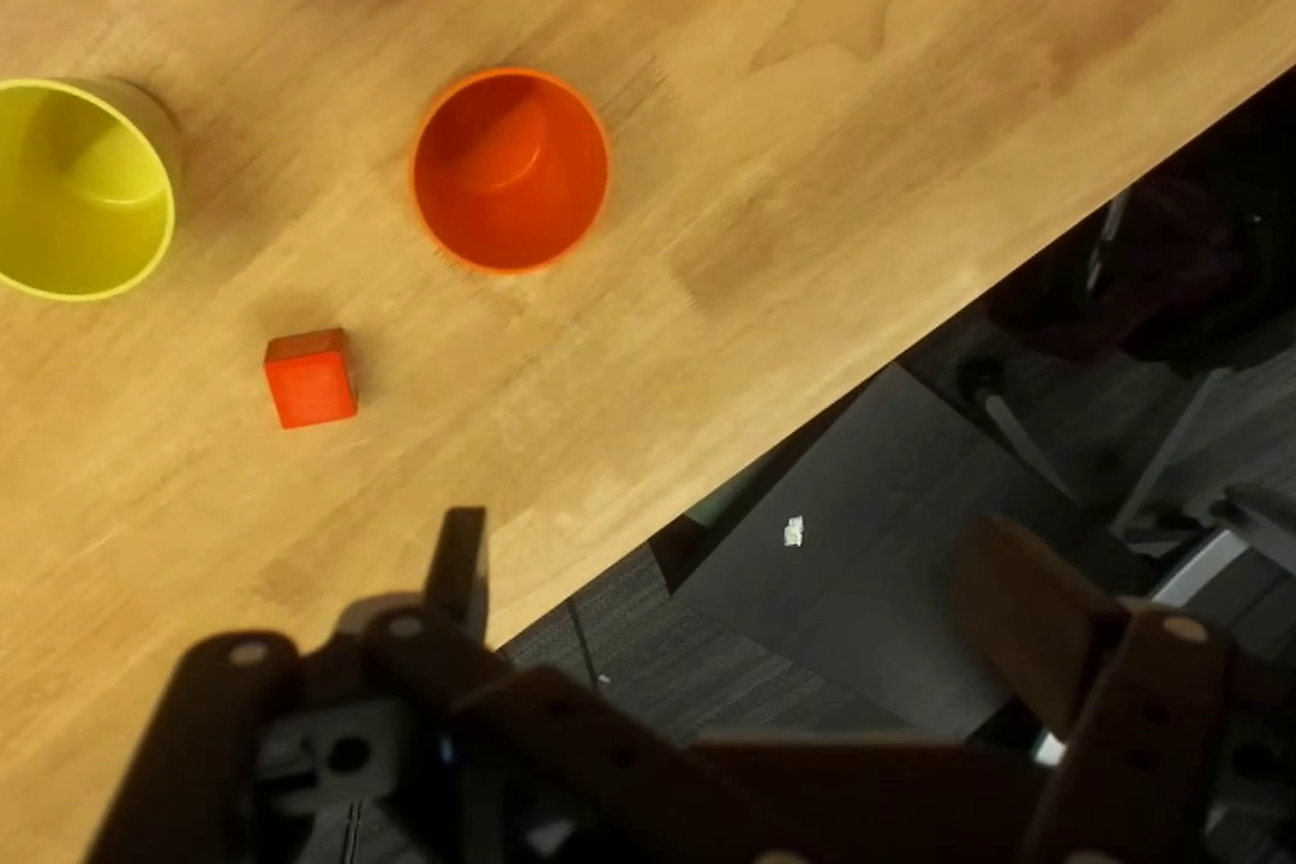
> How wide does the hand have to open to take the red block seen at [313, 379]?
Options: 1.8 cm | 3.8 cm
3.8 cm
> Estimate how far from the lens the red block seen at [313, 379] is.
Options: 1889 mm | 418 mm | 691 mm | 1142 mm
418 mm
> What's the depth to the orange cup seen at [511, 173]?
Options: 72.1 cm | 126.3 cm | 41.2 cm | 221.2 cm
41.2 cm
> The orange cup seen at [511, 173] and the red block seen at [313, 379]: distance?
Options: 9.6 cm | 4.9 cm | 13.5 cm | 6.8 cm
13.5 cm
